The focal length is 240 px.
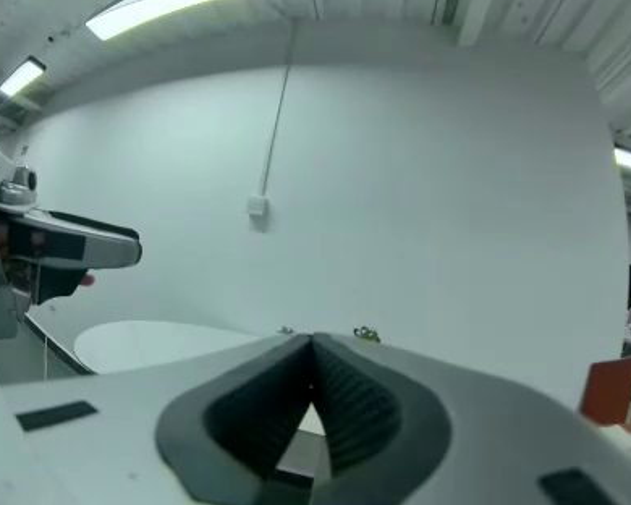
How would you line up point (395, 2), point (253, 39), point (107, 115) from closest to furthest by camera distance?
1. point (395, 2)
2. point (253, 39)
3. point (107, 115)

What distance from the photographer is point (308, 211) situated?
3.524 ft

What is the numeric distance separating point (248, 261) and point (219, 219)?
0.874 feet

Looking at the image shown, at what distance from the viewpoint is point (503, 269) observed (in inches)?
35.40

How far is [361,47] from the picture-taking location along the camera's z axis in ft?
3.502

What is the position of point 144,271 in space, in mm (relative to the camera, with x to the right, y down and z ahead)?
(-962, 131, 1236)

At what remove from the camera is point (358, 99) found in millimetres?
1057

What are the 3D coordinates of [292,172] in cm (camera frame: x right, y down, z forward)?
(-11.1, -37.4, 109.9)

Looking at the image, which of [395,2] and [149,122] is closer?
[395,2]

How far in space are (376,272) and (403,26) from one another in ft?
4.684

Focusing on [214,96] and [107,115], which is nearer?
[214,96]

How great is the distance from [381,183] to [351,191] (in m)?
0.134

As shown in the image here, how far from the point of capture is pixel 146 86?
1.371 metres

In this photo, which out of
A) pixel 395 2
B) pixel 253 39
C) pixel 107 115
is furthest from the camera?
pixel 107 115

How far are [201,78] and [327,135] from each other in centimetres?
101.0

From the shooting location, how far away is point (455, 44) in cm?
96.4

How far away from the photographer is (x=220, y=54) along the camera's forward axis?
49.29 inches

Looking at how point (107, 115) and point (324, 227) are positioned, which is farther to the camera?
point (107, 115)

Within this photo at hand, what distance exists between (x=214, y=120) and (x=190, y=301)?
3.297 ft

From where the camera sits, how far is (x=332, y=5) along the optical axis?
3.344ft

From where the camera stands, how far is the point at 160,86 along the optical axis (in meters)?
1.337

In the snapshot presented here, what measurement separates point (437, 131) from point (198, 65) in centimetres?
159.7

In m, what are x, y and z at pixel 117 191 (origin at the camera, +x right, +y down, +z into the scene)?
(-1.324, -0.359, 1.331)
